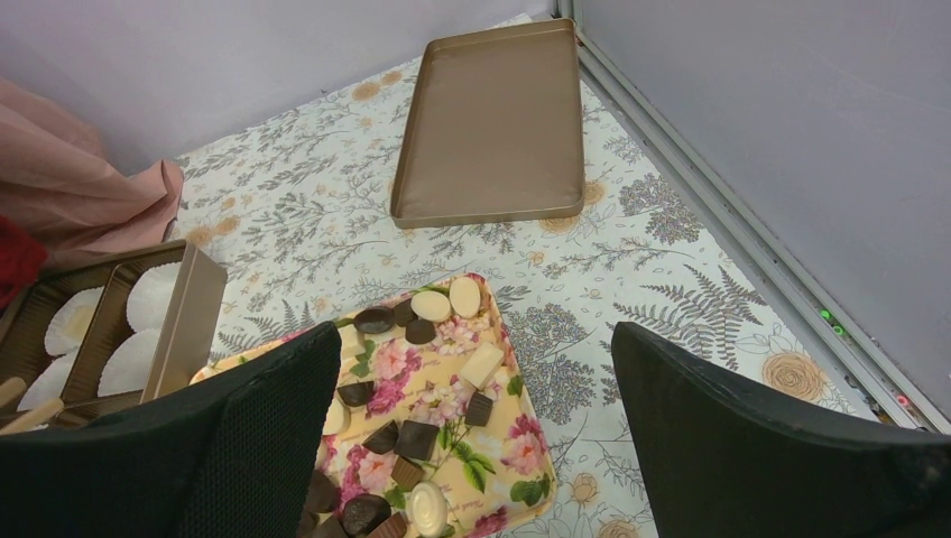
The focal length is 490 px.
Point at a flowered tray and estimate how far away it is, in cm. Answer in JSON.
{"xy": [490, 467], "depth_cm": 36.3}
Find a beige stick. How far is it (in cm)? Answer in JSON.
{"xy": [47, 409], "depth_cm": 42.3}
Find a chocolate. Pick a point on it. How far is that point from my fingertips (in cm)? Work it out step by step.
Where the fingertips would meet: pixel (477, 334), depth ≈ 14.9 cm
Chocolate: pixel (417, 434), depth ≈ 37.0 cm
Forward = object depth - fingertip depth = 37.0 - 14.9 = 22.1 cm
Right of the fingertips ≈ -4.7 cm
Down from the fingertips ≈ 10.4 cm
Distance = sqrt(forward^2 + right^2 + down^2) = sqrt(22.1^2 + (-4.7)^2 + 10.4^2) = 24.9 cm
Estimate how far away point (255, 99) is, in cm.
65.7
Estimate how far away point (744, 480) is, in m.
0.076
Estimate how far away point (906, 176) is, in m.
0.319
